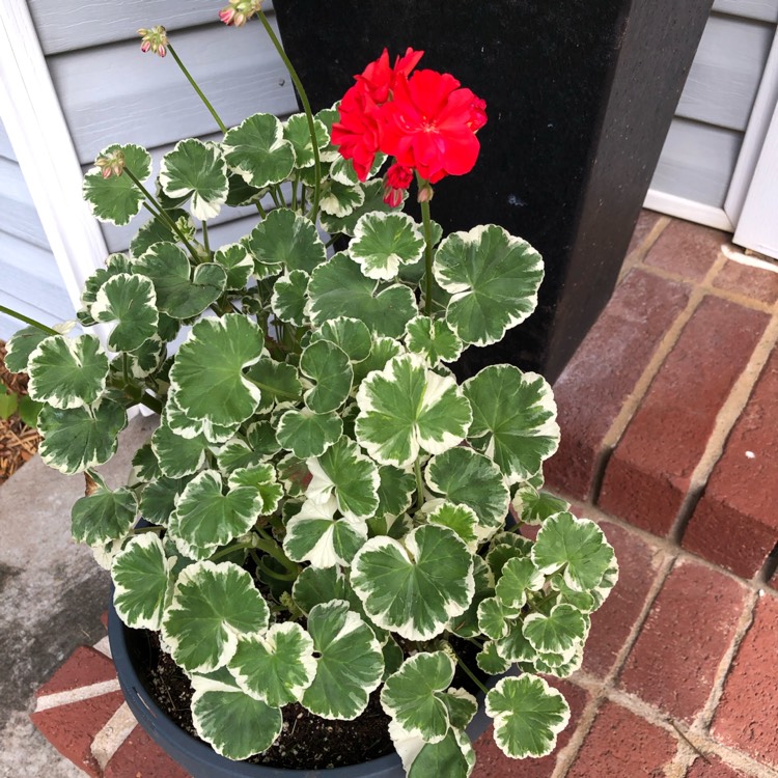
[request] What distance is the red brick @ 679,415 from the camera at in cm?
[reply] About 85.1 centimetres.
[request] What's the camera's distance to pixel 330,459 in cm?
[reply] About 59.6 centimetres.
[request] depth from camera for pixel 129,656
Report lengths in cm.
[reply] About 66.8 centimetres.
[request] Using depth, how far is the red brick @ 679,415 from pixel 330,459 in cm?
[reply] About 34.7 centimetres.
